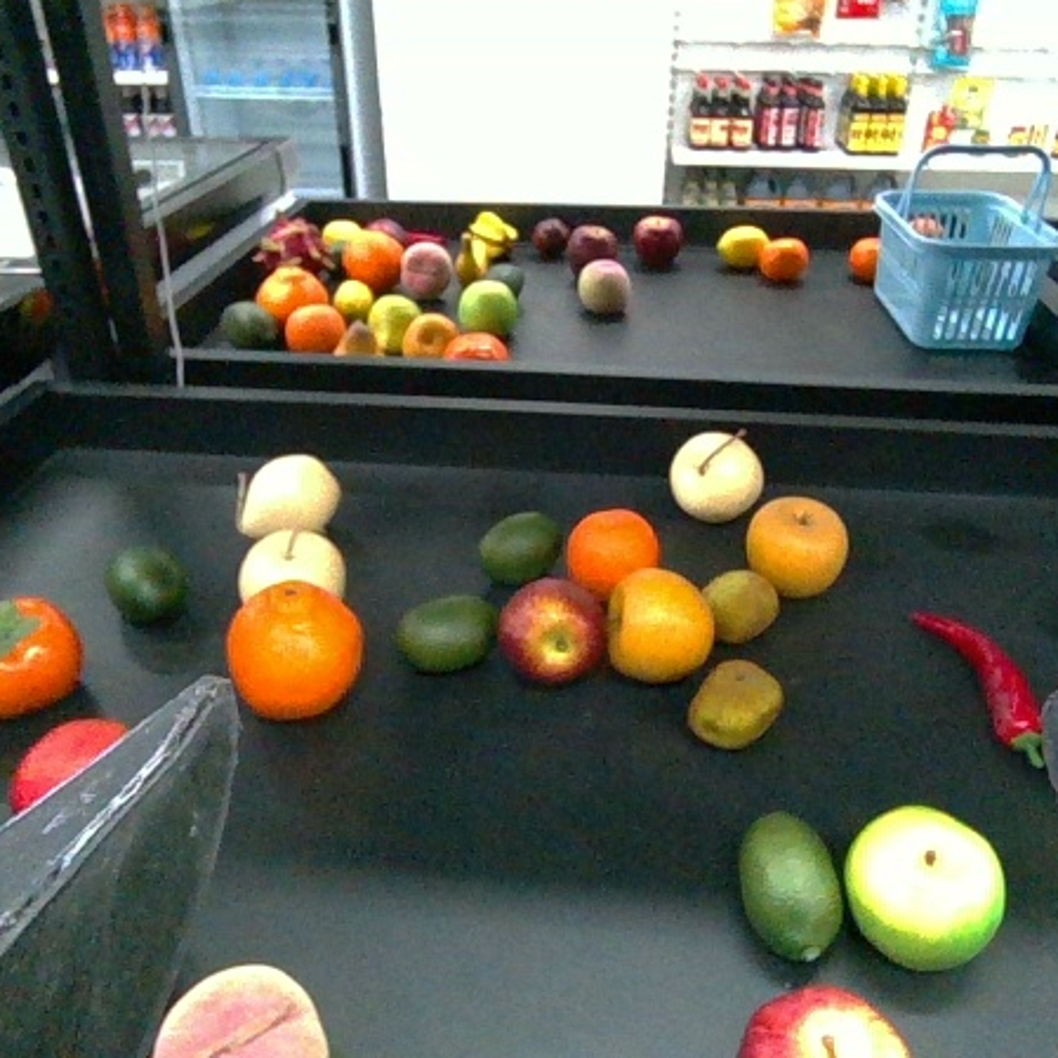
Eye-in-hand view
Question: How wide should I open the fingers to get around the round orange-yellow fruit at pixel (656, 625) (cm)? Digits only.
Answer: 8.1

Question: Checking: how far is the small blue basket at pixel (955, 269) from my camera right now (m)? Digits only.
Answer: 1.307

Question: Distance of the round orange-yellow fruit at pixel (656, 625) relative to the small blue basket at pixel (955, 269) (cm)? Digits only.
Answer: 89.2

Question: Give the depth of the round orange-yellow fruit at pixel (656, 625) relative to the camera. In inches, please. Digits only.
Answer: 27.1

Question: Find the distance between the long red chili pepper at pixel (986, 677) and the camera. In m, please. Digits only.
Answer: 0.703

